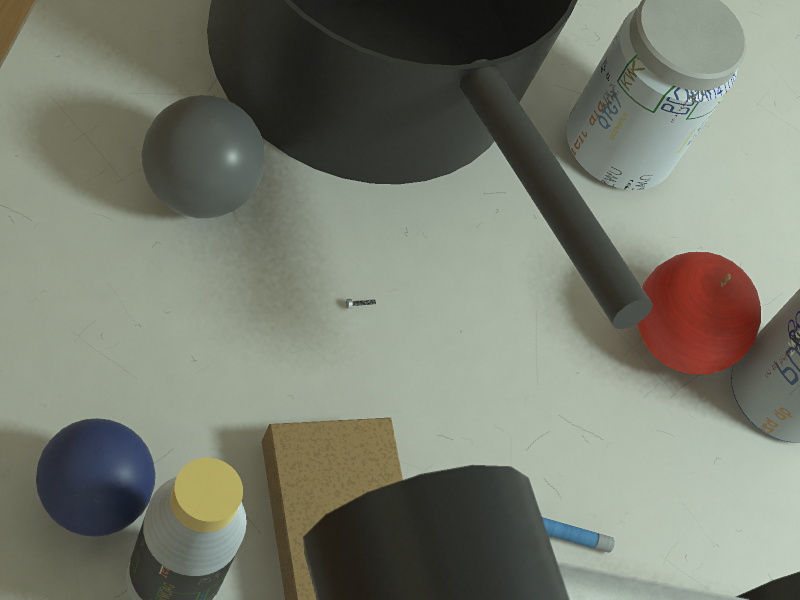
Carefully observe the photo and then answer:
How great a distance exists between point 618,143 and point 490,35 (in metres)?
0.123

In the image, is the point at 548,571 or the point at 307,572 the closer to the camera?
the point at 548,571

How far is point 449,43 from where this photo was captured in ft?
3.384

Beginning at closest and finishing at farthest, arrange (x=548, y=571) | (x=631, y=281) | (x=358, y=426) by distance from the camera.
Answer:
1. (x=548, y=571)
2. (x=631, y=281)
3. (x=358, y=426)

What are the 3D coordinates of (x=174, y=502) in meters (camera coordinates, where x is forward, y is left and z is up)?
(0.724, 0.098, -0.088)

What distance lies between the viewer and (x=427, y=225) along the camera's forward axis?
0.965m

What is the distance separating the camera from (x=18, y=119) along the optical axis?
929 millimetres

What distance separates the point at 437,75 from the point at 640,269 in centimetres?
19.3

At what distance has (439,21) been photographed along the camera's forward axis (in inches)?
40.87

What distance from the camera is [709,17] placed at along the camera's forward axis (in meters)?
0.941

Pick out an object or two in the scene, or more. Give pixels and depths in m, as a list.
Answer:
- ball [95,477]: 0.779 m
- jar [655,90]: 0.930 m

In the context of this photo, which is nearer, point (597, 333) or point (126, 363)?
point (126, 363)

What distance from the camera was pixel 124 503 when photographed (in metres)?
0.786

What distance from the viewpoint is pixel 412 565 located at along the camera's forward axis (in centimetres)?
45.8

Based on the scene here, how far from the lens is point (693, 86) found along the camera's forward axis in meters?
0.925

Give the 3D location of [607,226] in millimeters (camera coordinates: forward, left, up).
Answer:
(998, -124, 44)

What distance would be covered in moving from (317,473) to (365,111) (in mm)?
202

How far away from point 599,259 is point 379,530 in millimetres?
371
